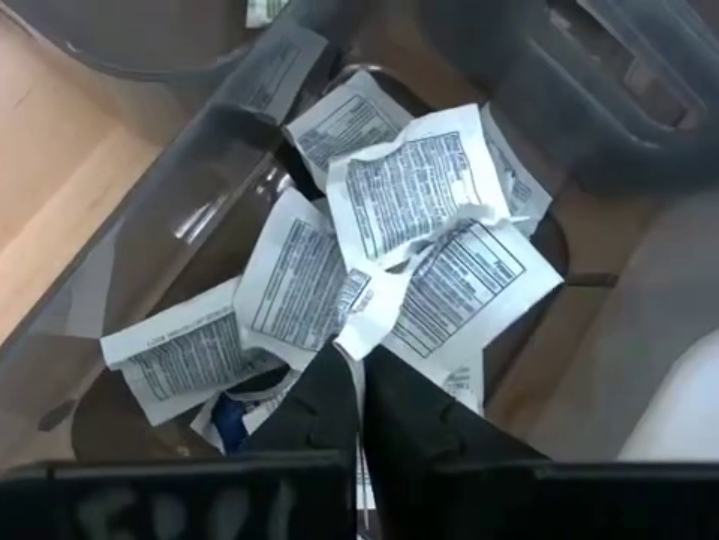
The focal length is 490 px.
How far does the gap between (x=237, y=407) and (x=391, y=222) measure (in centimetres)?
7.4

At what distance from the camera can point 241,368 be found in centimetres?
14.1

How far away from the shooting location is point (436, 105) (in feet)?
0.592

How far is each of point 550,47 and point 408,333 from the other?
90mm

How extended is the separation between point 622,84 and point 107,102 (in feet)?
0.514

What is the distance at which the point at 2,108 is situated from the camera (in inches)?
5.81

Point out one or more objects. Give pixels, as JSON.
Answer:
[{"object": "thin white packet", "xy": [363, 306]}]

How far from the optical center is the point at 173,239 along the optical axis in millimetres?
157

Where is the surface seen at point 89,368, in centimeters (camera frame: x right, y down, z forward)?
(-8.8, 3.2, 14.9)

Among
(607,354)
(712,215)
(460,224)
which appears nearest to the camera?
(460,224)

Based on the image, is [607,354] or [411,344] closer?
[411,344]

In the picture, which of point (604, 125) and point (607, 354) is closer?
point (604, 125)

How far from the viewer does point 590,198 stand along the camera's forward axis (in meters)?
0.186

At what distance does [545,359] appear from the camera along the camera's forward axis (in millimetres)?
196

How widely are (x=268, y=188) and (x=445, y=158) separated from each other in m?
0.063

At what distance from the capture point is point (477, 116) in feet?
0.471

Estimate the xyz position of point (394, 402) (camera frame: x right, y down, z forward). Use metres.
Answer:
(0.005, 0.021, 0.076)

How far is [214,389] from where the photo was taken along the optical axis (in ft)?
0.473
